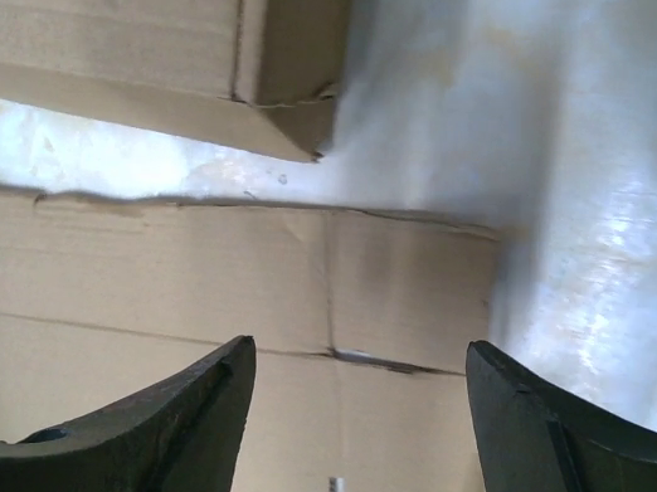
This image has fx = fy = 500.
Input: What's the left-right separation from the fingertips to the box at pixel (x=232, y=62)? Say it as you would aloud.
Output: one inch to the left
